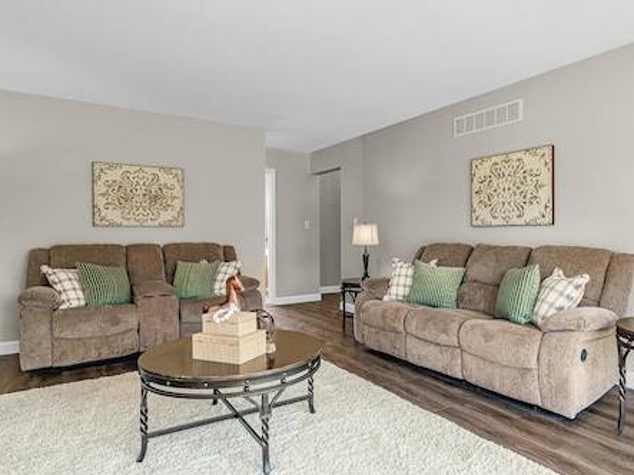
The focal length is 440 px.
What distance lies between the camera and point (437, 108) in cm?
458

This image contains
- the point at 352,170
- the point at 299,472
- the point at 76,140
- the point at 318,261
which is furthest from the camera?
the point at 318,261

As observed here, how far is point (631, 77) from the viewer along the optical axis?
117 inches

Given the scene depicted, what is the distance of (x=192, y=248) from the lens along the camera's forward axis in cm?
501

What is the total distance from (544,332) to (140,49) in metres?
3.37

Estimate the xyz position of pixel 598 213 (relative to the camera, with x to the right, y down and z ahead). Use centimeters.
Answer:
(215, -18, 316)

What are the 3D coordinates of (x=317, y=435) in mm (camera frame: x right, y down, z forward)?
(7, 1068, 2336)

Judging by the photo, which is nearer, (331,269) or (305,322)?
(305,322)

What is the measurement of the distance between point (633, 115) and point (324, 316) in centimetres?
401

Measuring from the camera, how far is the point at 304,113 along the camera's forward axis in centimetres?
492

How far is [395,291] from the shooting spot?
399 centimetres

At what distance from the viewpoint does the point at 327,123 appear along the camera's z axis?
530 centimetres

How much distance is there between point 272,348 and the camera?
2.30 metres

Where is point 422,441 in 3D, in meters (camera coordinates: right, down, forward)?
(0.56, 1.07, 2.22)

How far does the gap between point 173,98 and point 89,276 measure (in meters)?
1.86

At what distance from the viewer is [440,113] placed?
15.2 ft

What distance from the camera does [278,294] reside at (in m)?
6.86

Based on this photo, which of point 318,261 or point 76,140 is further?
point 318,261

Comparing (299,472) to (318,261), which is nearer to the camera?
(299,472)

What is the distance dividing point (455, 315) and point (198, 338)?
1.90 meters

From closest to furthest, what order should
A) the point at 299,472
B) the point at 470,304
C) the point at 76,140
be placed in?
1. the point at 299,472
2. the point at 470,304
3. the point at 76,140

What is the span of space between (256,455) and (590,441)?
176 centimetres

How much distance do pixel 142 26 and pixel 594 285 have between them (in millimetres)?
3494
